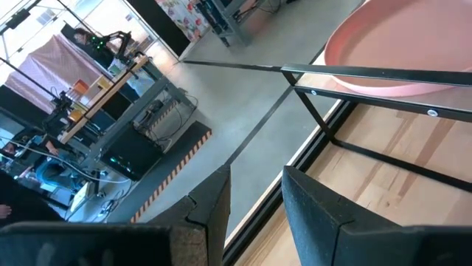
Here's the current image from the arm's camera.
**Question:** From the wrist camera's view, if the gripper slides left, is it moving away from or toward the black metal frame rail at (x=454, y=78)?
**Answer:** away from

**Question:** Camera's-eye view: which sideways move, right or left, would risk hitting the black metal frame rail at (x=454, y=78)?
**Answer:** right

